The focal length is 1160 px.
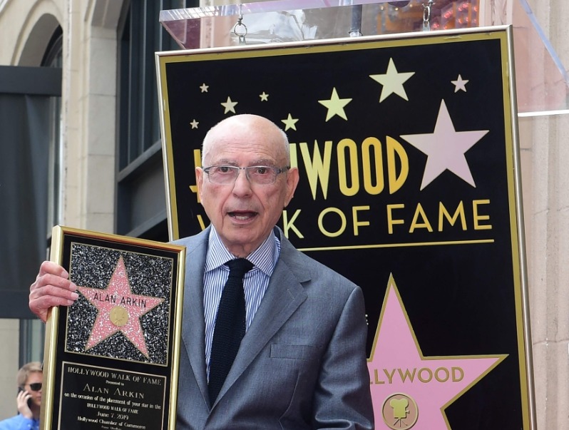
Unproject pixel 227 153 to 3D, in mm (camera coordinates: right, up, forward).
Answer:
(-198, 211, 3982)

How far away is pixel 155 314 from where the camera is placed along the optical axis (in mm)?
3908

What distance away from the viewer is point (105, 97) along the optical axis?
16141 mm

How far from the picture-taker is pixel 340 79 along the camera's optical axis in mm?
5336

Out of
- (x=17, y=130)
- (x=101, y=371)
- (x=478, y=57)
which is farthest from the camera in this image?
(x=17, y=130)

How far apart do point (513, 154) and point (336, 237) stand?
2.92 feet

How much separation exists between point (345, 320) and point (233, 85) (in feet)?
6.09

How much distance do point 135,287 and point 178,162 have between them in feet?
5.62

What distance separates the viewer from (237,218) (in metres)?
3.98

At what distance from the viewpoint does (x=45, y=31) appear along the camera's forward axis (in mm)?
20250

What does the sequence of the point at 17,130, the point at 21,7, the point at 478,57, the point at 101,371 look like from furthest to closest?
1. the point at 21,7
2. the point at 17,130
3. the point at 478,57
4. the point at 101,371

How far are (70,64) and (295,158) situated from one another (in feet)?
39.7

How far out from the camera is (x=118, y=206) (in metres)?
15.7

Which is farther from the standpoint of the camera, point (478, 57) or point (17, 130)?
point (17, 130)

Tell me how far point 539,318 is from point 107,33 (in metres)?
10.8

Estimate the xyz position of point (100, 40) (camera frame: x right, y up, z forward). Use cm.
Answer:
(-258, 246, 1627)

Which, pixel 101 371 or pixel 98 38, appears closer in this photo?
pixel 101 371

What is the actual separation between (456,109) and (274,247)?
1.44 metres

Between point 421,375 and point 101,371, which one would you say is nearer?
point 101,371

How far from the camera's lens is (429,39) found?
17.0 ft

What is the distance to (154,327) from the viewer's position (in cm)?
389

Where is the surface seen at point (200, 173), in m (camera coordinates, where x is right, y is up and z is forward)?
(-0.30, 0.15, 4.17)

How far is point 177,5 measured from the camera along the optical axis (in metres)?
13.7
